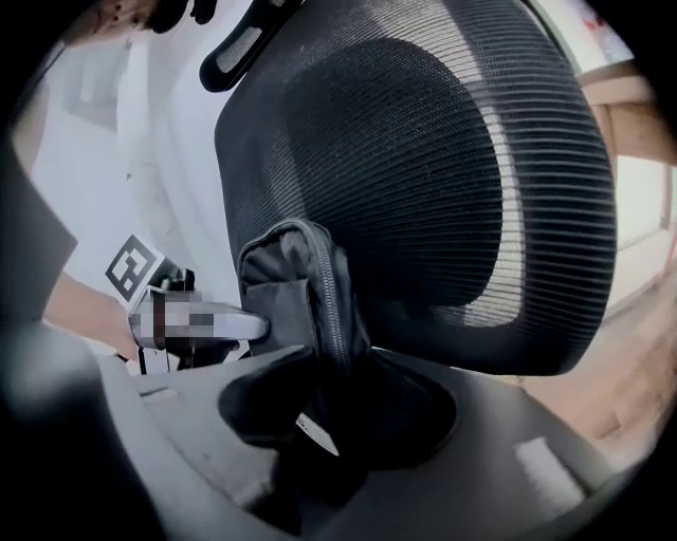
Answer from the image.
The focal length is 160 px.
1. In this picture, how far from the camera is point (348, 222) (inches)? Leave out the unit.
4
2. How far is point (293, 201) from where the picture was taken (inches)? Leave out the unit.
6
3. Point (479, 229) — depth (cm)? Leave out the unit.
6
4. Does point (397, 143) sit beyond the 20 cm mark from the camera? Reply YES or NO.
NO
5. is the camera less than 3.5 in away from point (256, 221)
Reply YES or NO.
NO
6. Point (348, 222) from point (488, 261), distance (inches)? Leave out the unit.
4
